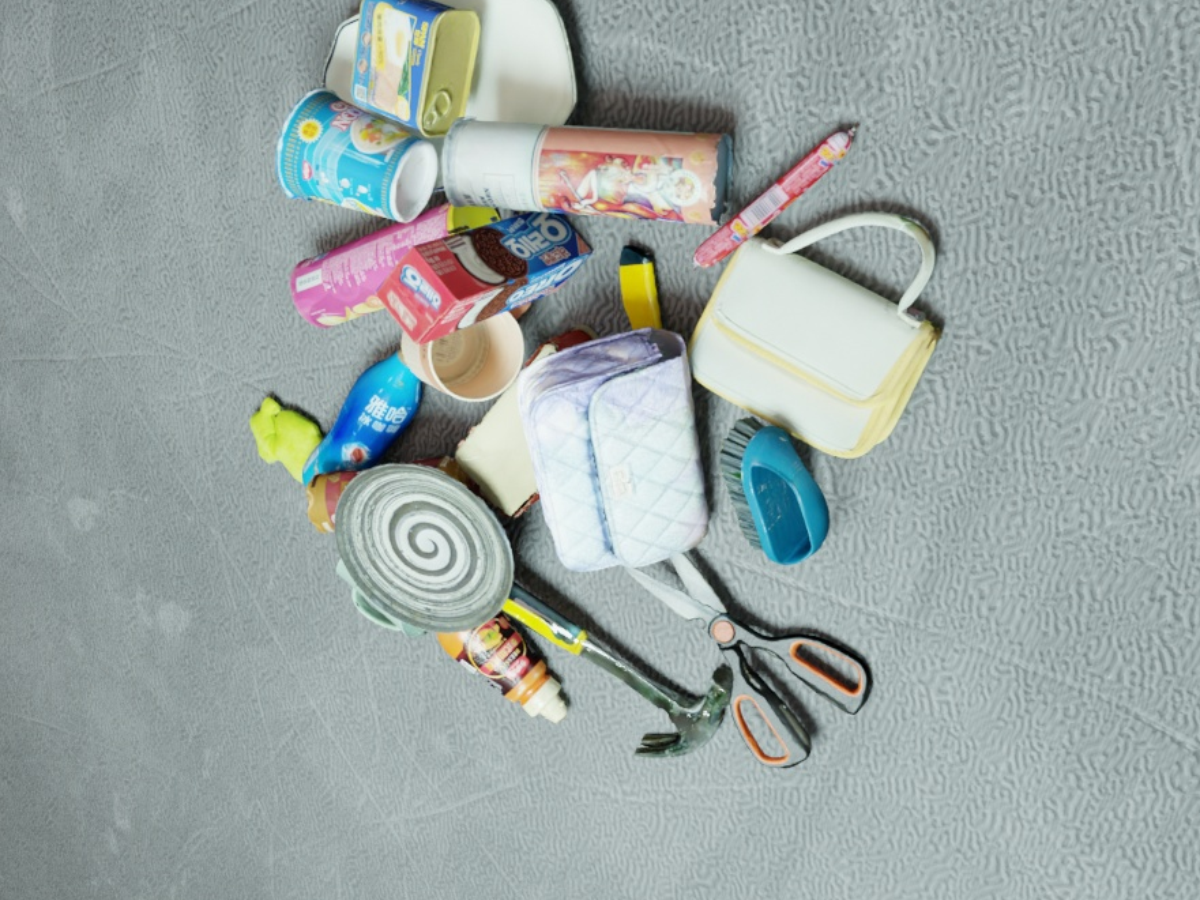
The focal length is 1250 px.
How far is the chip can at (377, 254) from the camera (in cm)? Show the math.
Edges: (293, 303), (500, 218)
Actual span parallel to the image plane ≈ 20.1 cm
Apparent span = √((500 − 293)² + (303 − 218)²) = 224 px
Depth = focal length × actual span / apparent span = 1250 × 20.1 / 224 = 112.2 cm
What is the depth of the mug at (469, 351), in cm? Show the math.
Edges: (401, 360), (523, 335)
Actual span parallel to the image plane ≈ 10.8 cm
Apparent span = √((523 − 401)² + (360 − 335)²) = 125 px
Depth = focal length × actual span / apparent span = 1250 × 10.8 / 125 = 108.0 cm
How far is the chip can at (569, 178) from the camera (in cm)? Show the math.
Edges: (442, 163), (728, 180)
Actual span parallel to the image plane ≈ 22.0 cm
Apparent span = √((728 − 442)² + (180 − 163)²) = 287 px
Depth = focal length × actual span / apparent span = 1250 × 22.0 / 287 = 95.8 cm
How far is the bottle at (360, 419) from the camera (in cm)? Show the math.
Edges: (398, 354), (301, 483)
Actual span parallel to the image plane ≈ 15.5 cm
Apparent span = √((398 − 301)² + (483 − 354)²) = 161 px
Depth = focal length × actual span / apparent span = 1250 × 15.5 / 161 = 120.3 cm
